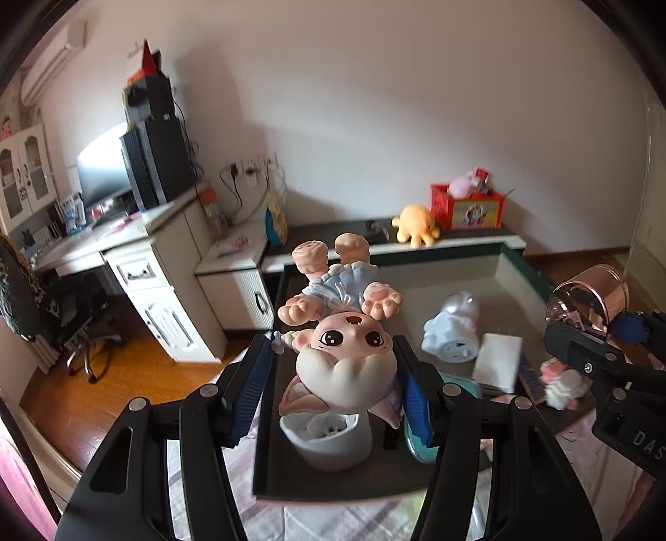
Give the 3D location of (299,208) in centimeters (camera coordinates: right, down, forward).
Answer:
(-13.5, -31.8, 121.8)

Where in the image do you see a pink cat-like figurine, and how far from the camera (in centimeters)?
(345, 366), 8.3 centimeters

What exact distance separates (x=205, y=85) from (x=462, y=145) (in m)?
1.266

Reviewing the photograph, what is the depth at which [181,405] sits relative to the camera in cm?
6.2

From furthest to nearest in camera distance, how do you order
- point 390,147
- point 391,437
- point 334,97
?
point 390,147 > point 334,97 > point 391,437

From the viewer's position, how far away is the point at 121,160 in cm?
87.3

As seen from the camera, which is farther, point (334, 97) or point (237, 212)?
point (237, 212)

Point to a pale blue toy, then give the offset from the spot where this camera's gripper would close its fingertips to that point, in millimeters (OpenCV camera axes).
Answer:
[453, 333], offset (103, 13, 56)

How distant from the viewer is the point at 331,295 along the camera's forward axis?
0.100 m

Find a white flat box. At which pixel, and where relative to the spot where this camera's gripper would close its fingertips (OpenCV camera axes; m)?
[497,362], offset (0.138, 0.037, 0.035)

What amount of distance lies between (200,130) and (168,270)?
69.3cm

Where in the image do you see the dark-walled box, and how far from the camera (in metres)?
(528,274), 0.222 metres

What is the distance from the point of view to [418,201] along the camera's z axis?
1188 mm

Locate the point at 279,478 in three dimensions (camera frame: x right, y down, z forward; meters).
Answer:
(-0.035, 0.147, 0.139)

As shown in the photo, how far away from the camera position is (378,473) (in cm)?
13.7

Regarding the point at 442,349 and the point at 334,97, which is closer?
the point at 442,349

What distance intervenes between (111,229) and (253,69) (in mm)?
936

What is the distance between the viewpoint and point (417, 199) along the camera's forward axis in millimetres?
1183

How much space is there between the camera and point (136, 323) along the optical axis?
1.369 m

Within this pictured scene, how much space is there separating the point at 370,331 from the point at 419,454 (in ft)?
0.353

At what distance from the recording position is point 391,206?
120.8cm
